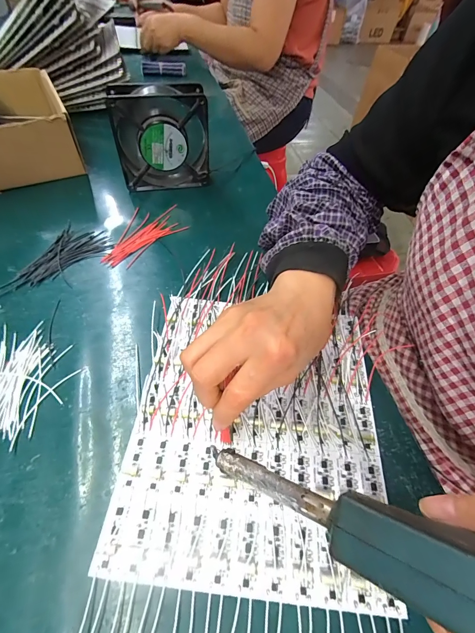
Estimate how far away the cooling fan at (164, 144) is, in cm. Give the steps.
Opposite edges: (156, 83), (156, 190)
Physical span ≈ 14.6 cm
Apparent span = 190 − 83 = 107 px
Focal length ≈ 310 px
Depth = focal length × physical span ÷ apparent span = 310 × 14.6 ÷ 107 = 42.3 cm
